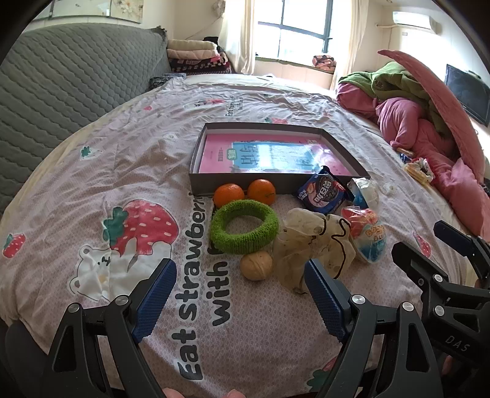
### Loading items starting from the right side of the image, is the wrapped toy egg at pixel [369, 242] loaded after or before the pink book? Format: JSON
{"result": "before"}

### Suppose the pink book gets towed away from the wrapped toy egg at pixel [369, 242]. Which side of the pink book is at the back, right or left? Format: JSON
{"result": "right"}

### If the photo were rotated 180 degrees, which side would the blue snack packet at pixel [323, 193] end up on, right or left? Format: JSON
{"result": "left"}

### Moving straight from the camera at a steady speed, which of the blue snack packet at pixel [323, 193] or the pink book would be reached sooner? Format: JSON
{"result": "the blue snack packet"}

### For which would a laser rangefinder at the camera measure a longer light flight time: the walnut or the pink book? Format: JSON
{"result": "the pink book"}

